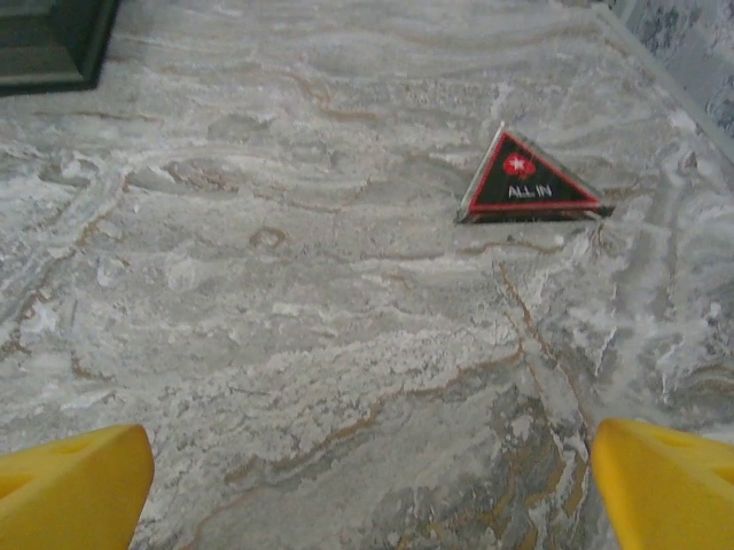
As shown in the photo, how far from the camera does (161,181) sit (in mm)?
204

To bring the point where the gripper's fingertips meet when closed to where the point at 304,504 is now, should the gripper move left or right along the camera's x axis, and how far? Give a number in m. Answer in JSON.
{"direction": "left", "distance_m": 0.020}

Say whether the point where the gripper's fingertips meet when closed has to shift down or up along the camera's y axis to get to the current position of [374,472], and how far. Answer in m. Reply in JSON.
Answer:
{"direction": "down", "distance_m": 0.024}

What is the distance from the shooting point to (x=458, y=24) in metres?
0.30

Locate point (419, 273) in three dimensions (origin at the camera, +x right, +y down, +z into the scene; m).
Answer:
(0.020, -0.001, 0.179)

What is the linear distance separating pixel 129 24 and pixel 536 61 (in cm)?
26.0

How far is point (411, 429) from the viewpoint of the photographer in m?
0.14

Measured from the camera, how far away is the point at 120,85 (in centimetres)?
24.7

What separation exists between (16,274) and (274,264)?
10.0cm

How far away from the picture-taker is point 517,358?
159 mm

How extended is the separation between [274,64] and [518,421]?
0.766 ft

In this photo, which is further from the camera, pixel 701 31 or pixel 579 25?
pixel 701 31

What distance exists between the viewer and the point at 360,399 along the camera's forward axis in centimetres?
14.8

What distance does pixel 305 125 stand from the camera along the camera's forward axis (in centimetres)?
23.1

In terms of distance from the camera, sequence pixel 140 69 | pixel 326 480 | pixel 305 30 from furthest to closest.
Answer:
1. pixel 305 30
2. pixel 140 69
3. pixel 326 480

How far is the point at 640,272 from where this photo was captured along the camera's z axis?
0.599 ft

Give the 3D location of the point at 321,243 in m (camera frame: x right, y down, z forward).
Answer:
(-0.019, -0.013, 0.186)

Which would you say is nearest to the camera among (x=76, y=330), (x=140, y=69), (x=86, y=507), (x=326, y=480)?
(x=86, y=507)

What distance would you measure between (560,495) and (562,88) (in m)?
0.22

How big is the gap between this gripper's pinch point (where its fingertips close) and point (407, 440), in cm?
5.2

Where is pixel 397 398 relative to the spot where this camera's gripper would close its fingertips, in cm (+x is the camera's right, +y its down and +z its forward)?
(0.9, 0.5, 5.6)

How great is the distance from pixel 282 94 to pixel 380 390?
0.577 ft

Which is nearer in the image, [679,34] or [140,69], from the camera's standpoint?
[140,69]

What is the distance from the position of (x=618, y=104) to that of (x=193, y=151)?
0.762ft

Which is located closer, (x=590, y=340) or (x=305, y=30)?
(x=590, y=340)

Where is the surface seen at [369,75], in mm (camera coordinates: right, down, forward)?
(1, -117, 260)

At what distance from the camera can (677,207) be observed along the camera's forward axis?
205 mm
